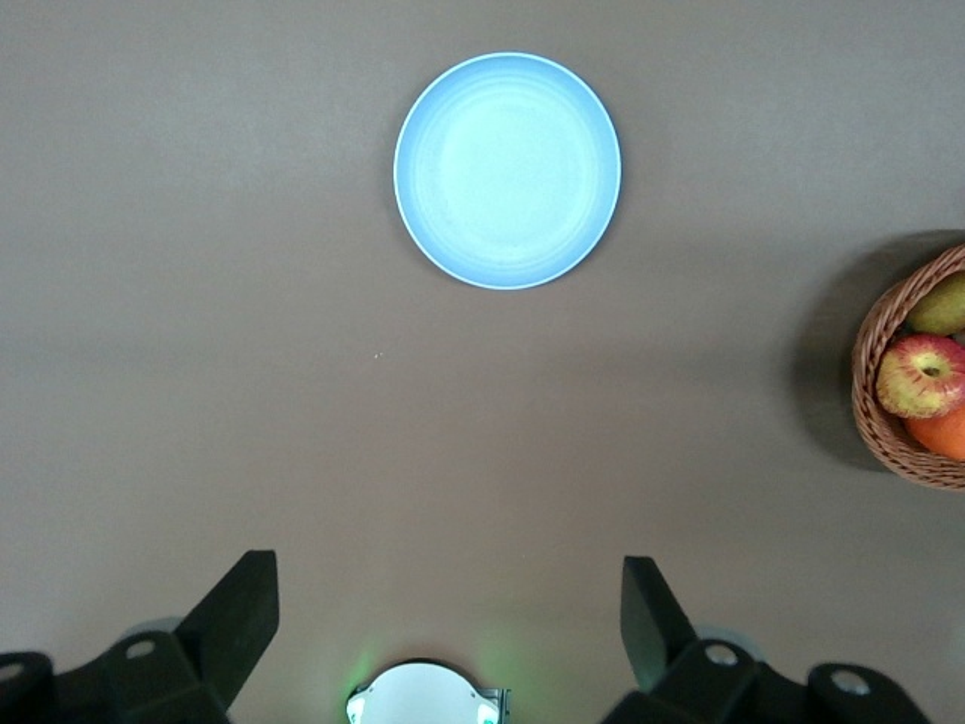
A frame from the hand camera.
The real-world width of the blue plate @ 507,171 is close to 8in.
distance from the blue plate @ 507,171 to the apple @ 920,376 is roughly 16in
